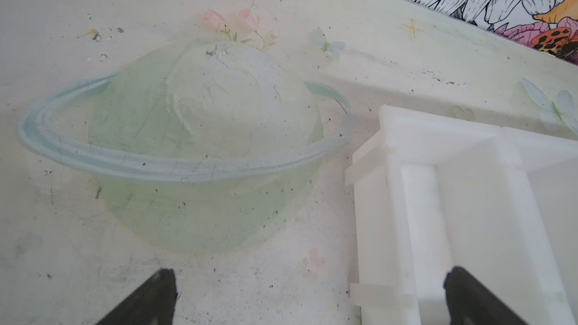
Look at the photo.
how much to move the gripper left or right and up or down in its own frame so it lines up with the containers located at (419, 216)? right: 10.4cm, then down: 10.5cm
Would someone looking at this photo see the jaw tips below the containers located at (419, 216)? yes
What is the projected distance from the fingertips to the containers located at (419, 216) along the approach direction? ~14.4cm
